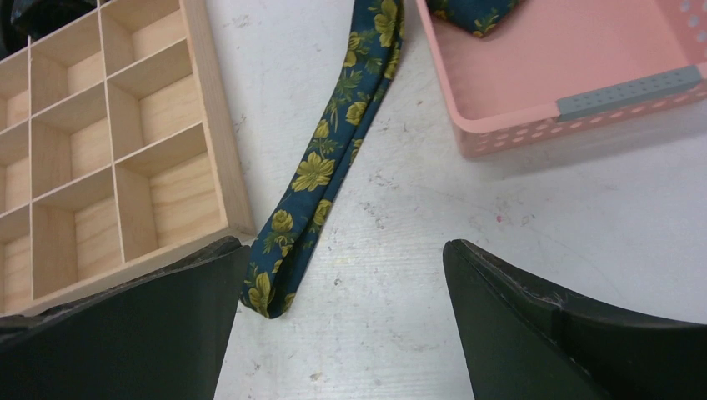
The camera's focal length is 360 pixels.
Relative to the end effector, the pink plastic basket located at <593, 62> falls on the right.
Measured against the claw, the wooden tray located at <123, 193> lies left.
Looking down the gripper's axis, the fingertips are behind the wooden tray located at <123, 193> by 6.1 in.
